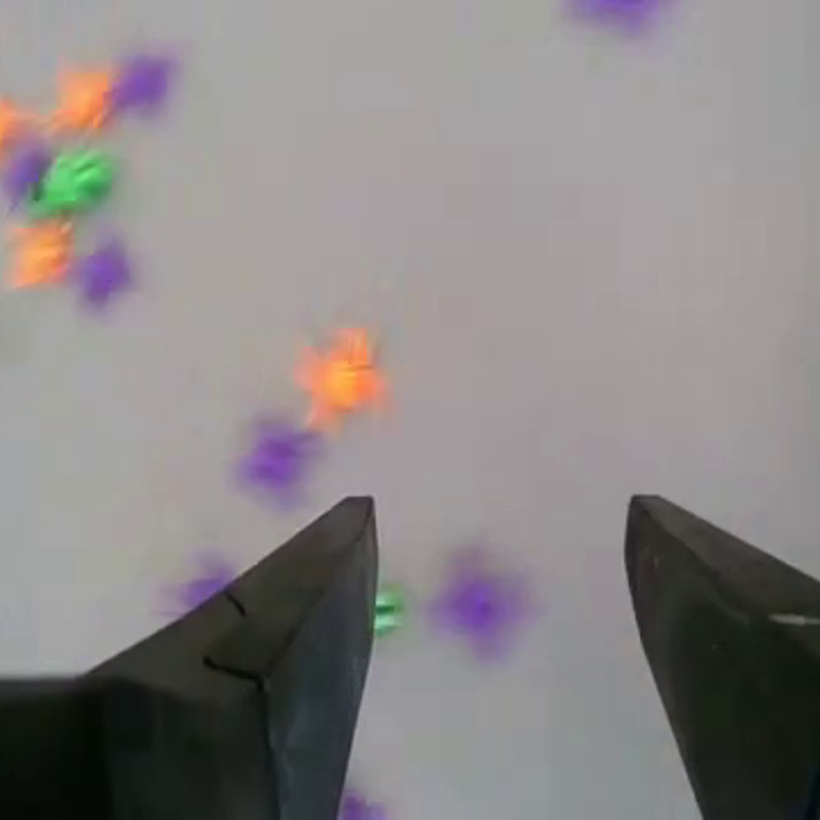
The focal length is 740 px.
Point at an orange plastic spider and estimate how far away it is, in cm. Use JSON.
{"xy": [340, 376], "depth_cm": 24.9}
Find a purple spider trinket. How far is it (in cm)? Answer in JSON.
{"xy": [477, 607], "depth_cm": 22.6}
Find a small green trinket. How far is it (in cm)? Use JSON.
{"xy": [71, 190], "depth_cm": 28.6}
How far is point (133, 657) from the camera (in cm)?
6.0
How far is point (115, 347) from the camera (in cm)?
27.4
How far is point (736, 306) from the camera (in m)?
0.220
